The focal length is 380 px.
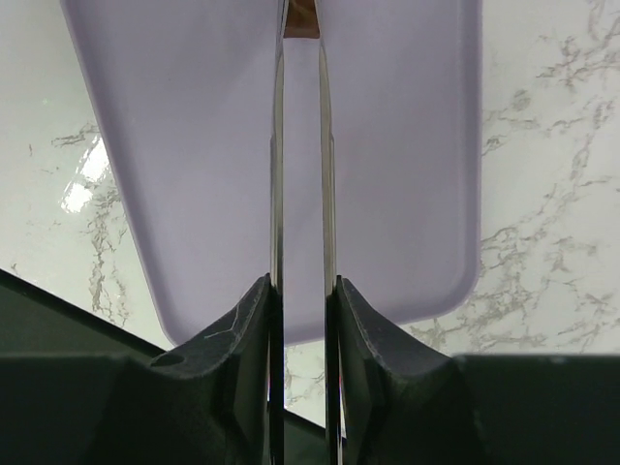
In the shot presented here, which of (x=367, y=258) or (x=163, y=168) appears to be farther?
(x=367, y=258)

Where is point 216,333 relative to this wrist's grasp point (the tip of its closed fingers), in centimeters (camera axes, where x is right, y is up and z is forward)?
(-2.0, -0.3, -5.8)

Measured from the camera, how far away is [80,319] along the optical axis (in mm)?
254

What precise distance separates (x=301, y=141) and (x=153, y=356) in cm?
18.3

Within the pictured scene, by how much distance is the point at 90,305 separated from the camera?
252mm

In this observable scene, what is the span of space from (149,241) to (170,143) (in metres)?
0.063

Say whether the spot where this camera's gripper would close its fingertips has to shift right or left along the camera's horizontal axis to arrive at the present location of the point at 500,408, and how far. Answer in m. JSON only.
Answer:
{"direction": "right", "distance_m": 0.018}

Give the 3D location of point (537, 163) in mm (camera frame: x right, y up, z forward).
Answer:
(158, 48, 259)

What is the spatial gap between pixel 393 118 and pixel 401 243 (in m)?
0.084

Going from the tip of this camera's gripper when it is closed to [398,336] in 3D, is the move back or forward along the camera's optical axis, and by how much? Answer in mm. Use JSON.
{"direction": "back", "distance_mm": 61}

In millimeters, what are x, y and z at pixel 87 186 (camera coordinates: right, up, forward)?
(-134, 28, 228)

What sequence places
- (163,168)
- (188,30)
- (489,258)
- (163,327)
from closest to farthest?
(188,30) → (163,168) → (163,327) → (489,258)

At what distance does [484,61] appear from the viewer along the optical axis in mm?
233

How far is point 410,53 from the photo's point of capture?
22.5 cm

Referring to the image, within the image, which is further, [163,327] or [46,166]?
[163,327]

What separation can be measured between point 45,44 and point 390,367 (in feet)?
0.797

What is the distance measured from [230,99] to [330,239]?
0.108 metres

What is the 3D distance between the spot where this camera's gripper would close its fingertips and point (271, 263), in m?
0.105

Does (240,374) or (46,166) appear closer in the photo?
(240,374)

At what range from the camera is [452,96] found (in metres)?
0.236

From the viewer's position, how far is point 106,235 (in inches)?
9.42

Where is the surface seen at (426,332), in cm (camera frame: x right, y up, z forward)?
(9.2, -7.7, 29.3)

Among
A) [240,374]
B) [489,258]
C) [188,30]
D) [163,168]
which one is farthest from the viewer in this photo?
[489,258]

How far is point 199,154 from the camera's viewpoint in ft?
0.748

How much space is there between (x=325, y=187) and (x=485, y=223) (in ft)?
0.396

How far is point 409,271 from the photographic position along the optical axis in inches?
10.66

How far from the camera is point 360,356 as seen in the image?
7.5 cm
